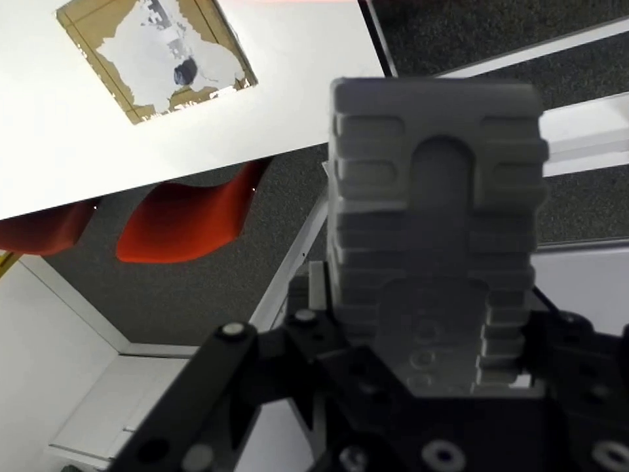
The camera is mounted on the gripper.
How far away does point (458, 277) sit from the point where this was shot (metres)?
Estimated at 0.125 m.
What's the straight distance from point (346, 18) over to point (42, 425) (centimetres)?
Looks like 349.3 cm.
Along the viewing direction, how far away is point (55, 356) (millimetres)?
Its depth is about 3171 mm.
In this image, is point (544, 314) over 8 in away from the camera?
No.
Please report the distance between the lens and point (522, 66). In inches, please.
48.7 in, roughly.
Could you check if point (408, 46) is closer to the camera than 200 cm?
Yes.
